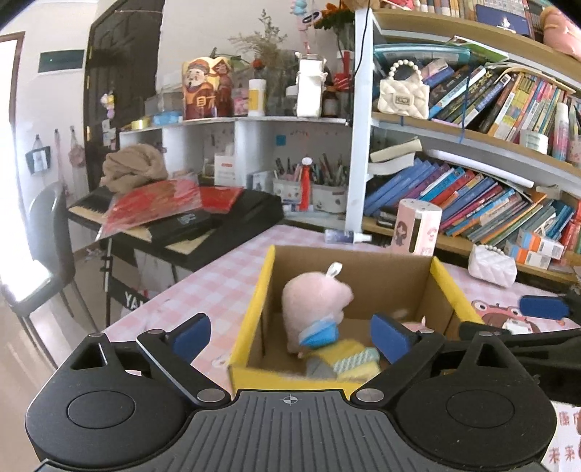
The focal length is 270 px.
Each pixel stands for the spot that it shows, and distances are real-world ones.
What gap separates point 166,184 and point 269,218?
1.421ft

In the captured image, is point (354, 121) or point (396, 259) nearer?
point (396, 259)

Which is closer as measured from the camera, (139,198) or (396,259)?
(396,259)

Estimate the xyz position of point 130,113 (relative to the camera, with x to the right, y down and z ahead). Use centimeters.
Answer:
(-103.5, -87.8, 134.4)

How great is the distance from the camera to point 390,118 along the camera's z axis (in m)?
0.554

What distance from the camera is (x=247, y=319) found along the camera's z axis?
22.7cm

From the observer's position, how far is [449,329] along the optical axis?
0.933ft

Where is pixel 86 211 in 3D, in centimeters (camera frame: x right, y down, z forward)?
(-81.3, -15.6, 84.0)

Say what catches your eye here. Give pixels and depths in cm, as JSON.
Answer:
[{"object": "pink plush", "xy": [314, 305], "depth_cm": 30.3}, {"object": "blue pouch", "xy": [321, 334], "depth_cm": 26.4}, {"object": "cardboard box", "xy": [363, 271], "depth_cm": 36.5}, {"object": "bookshelf", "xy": [472, 203], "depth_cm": 59.2}, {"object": "black keyboard", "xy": [203, 225], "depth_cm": 63.0}, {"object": "yellow packet", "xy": [344, 354], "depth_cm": 23.6}]

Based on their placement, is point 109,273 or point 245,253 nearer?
point 245,253

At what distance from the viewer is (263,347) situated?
1.013 feet

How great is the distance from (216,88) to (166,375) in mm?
962

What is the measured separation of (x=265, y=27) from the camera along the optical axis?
2.172 ft

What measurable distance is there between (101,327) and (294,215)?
1.300 meters

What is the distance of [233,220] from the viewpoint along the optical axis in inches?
26.48

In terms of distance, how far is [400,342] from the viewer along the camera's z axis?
0.346 feet

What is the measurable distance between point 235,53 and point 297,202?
0.721 m

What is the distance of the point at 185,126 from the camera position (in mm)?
1030
